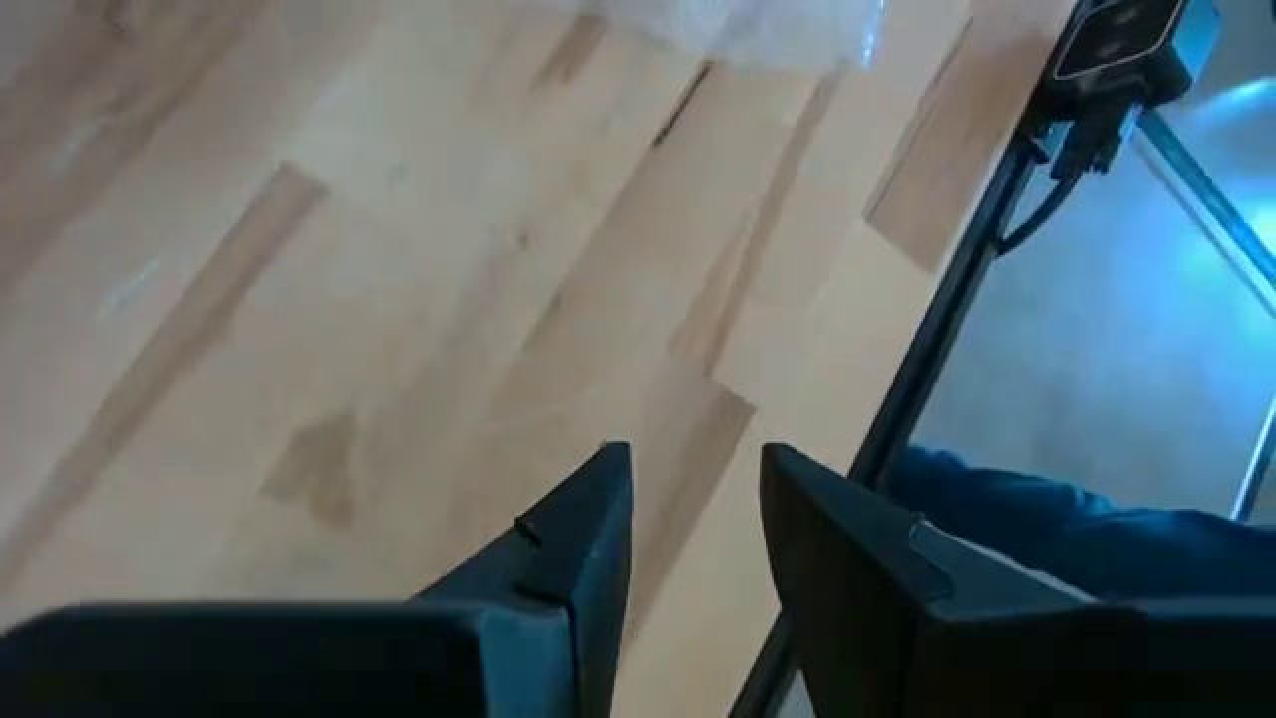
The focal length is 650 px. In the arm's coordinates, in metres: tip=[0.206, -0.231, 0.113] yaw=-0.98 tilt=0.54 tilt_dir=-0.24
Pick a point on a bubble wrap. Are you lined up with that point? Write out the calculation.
Bubble wrap: pixel (764, 32)
Going straight down, the gripper lands at: (536, 424)
Offset right in the picture ≈ 0.086 m
Offset up in the picture ≈ 0.145 m
Picture right, in the arm's axes = (cos(yaw), sin(yaw)) = (cos(-0.98), sin(-0.98)) = (0.557, -0.830)
Picture up, in the arm's axes = (-sin(yaw), cos(yaw)) = (0.830, 0.557)
Move = offset right * picture right + offset up * picture up = 0.086 * (0.557, -0.830) + 0.145 * (0.830, 0.557) = (0.168, 0.009) m
Goal = tip + move = (0.206, -0.231) + (0.168, 0.009) = (0.374, -0.222) m
Distance to move = sqrt(0.168^2 + 0.009^2) = 0.168 m
Lined up (within 0.02 m)? 0.168 >= 0.02, so no
